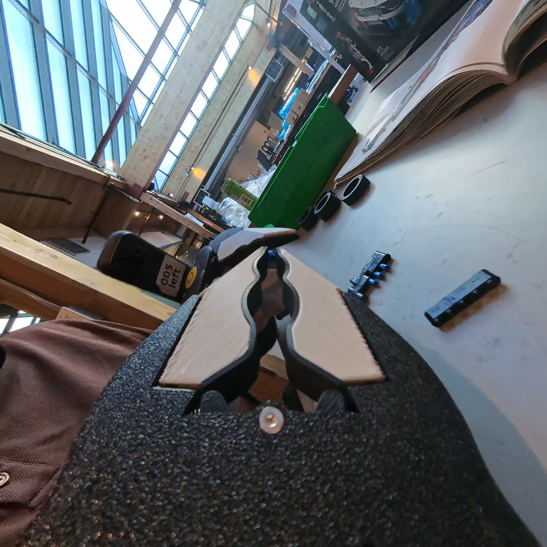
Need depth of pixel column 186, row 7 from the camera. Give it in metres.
4.777 metres
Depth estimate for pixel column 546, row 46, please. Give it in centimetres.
17.2 centimetres
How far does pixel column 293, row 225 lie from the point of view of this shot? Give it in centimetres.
51.2 centimetres
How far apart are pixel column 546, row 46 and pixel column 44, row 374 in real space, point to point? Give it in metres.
0.542 metres
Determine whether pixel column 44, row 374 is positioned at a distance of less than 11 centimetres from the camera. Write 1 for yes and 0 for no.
0
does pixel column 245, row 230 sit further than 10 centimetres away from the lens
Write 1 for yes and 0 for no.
1
